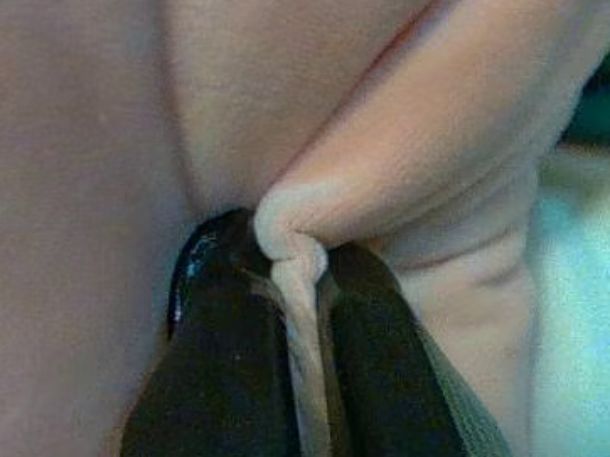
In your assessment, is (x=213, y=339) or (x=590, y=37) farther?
(x=590, y=37)

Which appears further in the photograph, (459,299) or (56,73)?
(459,299)

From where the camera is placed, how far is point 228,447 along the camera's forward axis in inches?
2.42

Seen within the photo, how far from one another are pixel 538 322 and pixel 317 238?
0.050m

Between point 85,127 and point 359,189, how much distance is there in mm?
34

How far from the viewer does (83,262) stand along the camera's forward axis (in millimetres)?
78

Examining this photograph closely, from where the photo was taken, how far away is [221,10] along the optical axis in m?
0.074

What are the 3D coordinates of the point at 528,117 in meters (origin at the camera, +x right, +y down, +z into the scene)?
(0.029, -0.015, 0.093)

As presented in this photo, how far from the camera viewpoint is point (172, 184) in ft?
0.280

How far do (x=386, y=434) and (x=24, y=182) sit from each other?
0.045 m

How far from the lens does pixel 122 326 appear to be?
84mm

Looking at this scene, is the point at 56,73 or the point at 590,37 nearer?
the point at 56,73

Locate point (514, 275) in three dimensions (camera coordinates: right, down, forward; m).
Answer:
(0.033, 0.007, 0.112)

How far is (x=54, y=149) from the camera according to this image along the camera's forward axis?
0.235 ft

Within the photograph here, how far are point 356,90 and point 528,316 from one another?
0.052m

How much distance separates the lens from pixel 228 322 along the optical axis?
0.073m

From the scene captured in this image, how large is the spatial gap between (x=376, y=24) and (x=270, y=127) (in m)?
0.017

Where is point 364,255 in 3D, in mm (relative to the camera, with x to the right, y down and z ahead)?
(7, 3, 86)

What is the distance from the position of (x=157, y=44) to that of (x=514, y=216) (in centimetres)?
6.0

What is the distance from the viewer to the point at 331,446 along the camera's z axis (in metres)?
0.073

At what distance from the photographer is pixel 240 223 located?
0.291 feet
